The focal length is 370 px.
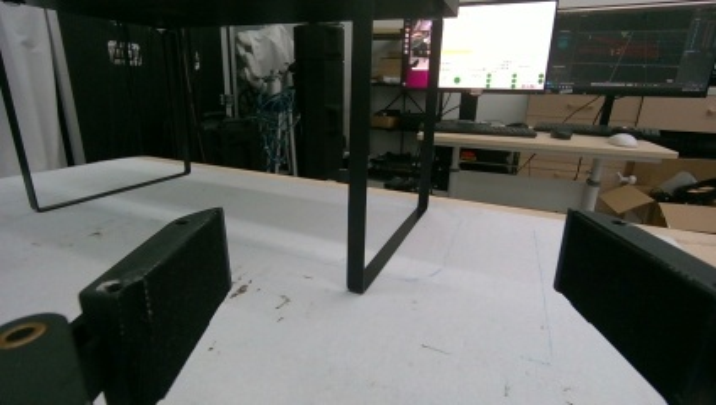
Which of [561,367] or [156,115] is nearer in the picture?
[561,367]

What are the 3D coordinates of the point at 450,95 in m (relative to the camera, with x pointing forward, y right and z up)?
(2.964, 0.748, 0.863)

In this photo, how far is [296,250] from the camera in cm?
31.0

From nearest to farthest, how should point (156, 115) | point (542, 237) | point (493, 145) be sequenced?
point (542, 237), point (493, 145), point (156, 115)

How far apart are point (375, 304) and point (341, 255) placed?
0.075 meters

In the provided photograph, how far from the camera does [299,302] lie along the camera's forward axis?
0.236 meters

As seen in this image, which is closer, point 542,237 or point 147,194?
point 542,237

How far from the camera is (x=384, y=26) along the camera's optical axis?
117.60 inches

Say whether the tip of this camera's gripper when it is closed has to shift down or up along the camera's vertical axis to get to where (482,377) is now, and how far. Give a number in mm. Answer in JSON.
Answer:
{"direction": "down", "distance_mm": 79}

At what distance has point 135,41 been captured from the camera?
5.081ft

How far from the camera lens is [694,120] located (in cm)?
185.2

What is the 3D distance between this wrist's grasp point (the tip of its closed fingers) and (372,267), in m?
0.174

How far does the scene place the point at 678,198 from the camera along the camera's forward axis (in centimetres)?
181.4

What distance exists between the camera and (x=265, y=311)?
0.742ft

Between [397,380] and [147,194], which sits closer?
[397,380]

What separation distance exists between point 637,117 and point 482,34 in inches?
42.79

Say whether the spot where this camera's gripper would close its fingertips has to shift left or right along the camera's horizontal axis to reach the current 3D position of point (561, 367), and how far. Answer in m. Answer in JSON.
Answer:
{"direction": "right", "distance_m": 0.096}

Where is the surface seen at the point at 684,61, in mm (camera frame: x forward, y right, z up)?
(1281, 1149, 493)

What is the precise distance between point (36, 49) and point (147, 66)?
49.4 cm

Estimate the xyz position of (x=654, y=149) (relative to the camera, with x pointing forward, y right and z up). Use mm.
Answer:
(1121, 914, 162)

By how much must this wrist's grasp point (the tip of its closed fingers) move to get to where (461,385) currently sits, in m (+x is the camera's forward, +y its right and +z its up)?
(0.062, 0.041, -0.081)

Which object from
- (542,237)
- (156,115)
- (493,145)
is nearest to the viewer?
(542,237)

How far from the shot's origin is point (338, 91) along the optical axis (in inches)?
85.13

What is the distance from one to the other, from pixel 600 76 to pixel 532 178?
466 millimetres

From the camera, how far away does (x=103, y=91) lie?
1431 mm

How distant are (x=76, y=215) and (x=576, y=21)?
1.667m

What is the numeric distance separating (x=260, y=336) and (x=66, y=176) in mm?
492
